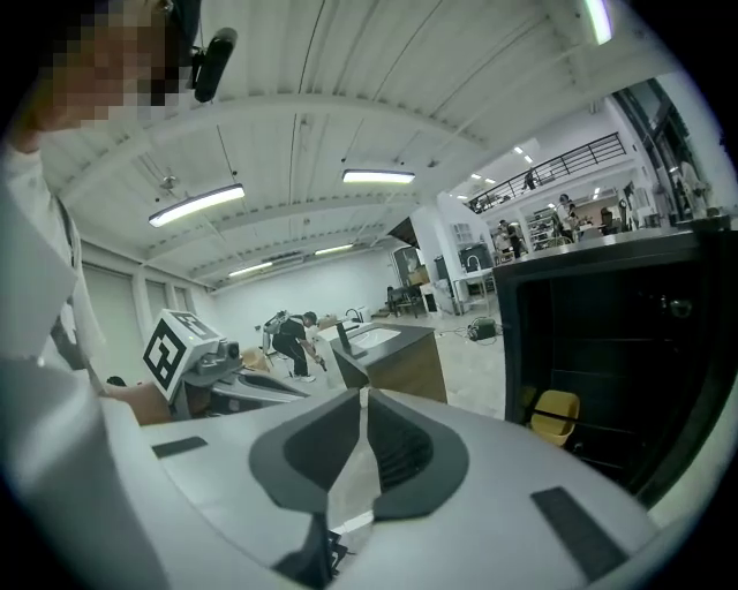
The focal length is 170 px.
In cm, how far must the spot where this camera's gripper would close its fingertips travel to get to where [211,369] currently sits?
15.9

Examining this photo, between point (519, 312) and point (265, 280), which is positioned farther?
point (265, 280)

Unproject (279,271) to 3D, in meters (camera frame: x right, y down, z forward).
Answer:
(-2.322, -0.815, 4.364)

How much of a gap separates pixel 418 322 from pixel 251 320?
13.844ft

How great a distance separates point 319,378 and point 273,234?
3.08 metres

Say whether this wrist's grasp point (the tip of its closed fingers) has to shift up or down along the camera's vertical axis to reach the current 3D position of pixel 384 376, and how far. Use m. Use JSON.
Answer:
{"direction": "down", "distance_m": 0.327}

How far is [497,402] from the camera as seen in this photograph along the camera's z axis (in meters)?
1.06

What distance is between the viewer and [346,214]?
3751mm

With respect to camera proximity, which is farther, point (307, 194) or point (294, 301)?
point (294, 301)

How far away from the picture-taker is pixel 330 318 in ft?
15.01

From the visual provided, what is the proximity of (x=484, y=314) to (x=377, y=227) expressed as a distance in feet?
11.86

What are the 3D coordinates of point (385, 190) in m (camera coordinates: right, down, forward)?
(0.406, -2.296, 3.229)

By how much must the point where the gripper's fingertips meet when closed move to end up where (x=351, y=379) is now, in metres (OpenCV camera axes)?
(-0.133, 0.683, 1.449)

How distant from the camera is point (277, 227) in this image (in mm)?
3191

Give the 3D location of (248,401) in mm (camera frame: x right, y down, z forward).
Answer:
(-110, 94, 131)

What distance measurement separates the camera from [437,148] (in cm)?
214.5

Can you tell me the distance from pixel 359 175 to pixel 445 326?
291.3 centimetres

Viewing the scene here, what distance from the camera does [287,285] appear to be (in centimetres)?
443.1

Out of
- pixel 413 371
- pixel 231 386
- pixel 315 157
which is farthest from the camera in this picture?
pixel 315 157

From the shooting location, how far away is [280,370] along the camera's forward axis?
3.29 meters

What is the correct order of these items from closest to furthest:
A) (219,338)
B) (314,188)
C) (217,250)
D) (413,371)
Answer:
(219,338), (413,371), (314,188), (217,250)

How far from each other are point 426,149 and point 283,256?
13.146 feet

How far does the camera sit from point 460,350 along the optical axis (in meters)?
2.07

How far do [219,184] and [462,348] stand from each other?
12.475 ft

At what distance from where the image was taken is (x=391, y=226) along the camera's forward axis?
4.78 metres

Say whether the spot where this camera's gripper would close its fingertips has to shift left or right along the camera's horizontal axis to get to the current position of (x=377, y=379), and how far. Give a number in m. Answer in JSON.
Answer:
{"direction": "right", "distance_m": 0.065}

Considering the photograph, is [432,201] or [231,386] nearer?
[231,386]
